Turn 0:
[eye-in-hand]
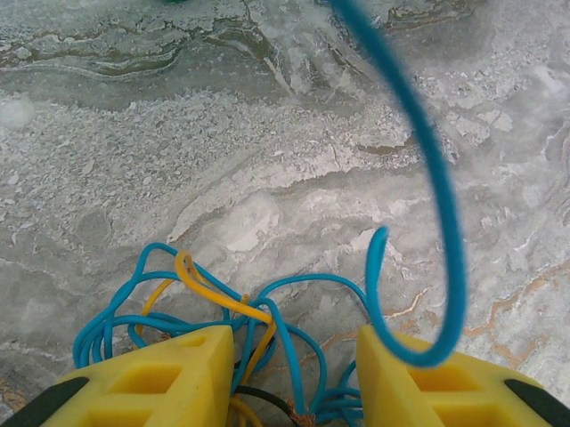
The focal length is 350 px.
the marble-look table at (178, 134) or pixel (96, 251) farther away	marble-look table at (178, 134)
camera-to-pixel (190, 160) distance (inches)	5.0
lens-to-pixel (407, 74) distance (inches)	6.3
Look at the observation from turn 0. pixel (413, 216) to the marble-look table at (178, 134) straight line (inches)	3.7
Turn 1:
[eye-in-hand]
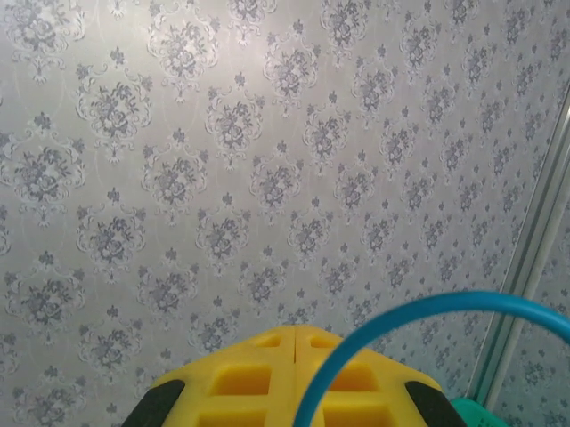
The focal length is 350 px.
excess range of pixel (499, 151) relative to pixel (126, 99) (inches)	9.9
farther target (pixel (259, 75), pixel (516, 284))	pixel (516, 284)
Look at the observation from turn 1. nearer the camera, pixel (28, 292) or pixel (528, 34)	pixel (28, 292)
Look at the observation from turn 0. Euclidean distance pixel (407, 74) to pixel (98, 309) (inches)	6.2
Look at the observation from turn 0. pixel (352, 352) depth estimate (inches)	4.3
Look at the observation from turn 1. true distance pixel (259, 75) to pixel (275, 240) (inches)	7.6
